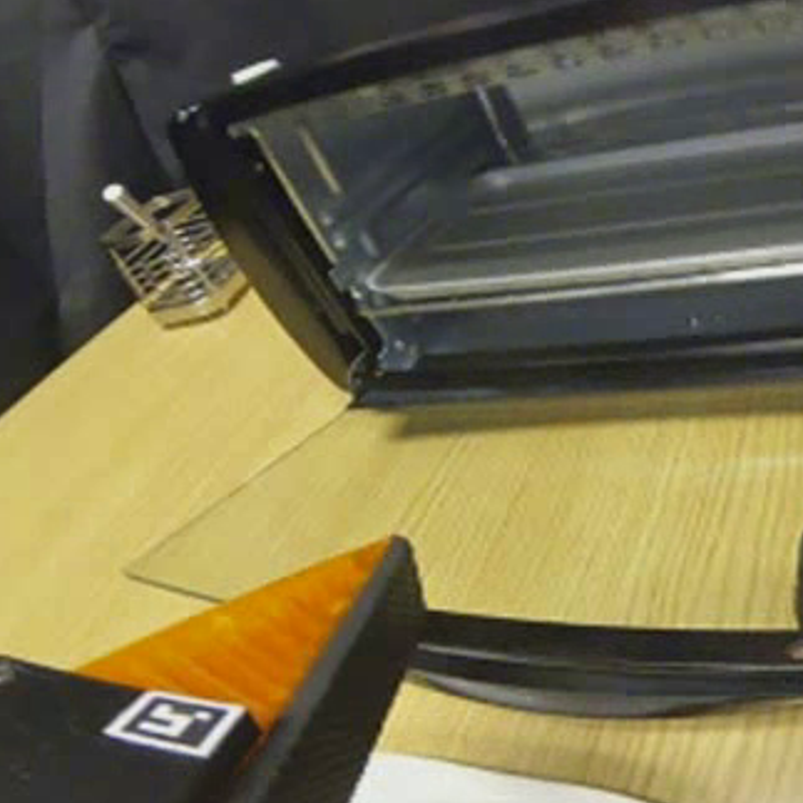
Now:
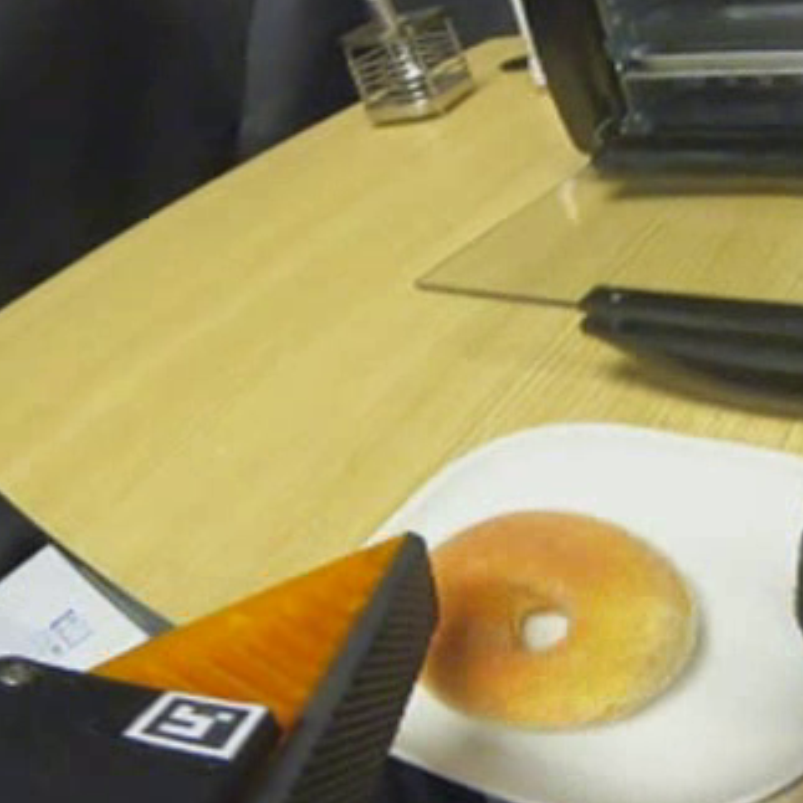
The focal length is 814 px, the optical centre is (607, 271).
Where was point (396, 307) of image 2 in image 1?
[184, 593]
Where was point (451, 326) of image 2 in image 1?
hidden
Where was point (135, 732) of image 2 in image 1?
on the gripper
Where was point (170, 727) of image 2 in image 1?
on the gripper
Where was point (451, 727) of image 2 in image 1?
out of view
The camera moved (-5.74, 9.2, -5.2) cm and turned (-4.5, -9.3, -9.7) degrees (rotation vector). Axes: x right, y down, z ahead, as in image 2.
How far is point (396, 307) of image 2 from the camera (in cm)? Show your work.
In image 1: (184, 593)
Lens distortion: too large to triangulate
Depth by eye ≈ 40.4 cm
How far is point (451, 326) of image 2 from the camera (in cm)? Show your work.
In image 1: hidden, so can't triangulate
Depth by eye ≈ 37.6 cm
